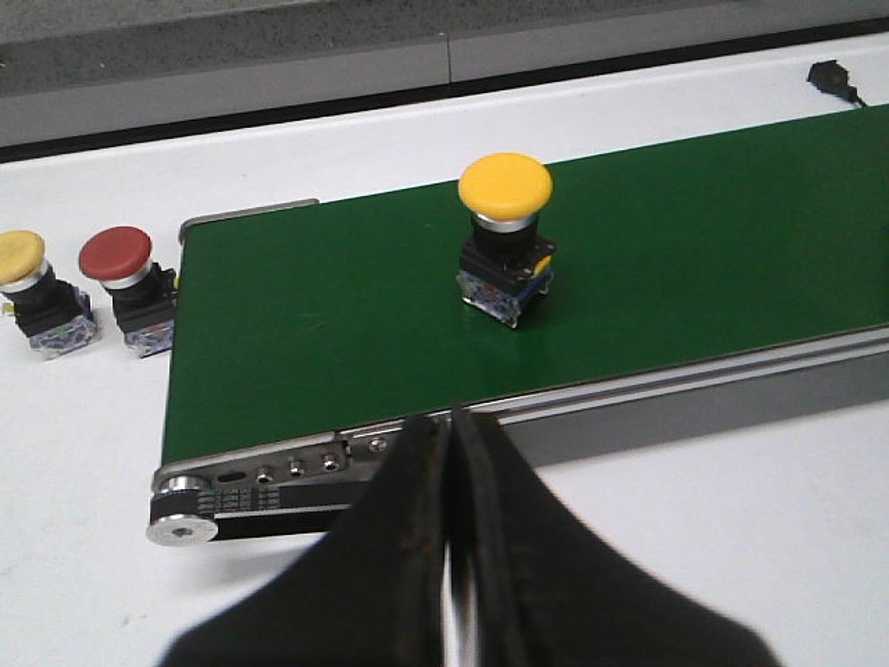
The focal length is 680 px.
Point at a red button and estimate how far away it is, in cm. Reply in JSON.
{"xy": [115, 253], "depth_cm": 36.8}
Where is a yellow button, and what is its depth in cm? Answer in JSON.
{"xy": [507, 186], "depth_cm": 26.5}
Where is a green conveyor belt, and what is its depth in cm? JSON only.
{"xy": [736, 242], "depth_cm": 35.0}
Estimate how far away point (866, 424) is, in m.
0.355
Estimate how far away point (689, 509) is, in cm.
33.2
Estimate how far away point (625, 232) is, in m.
0.360
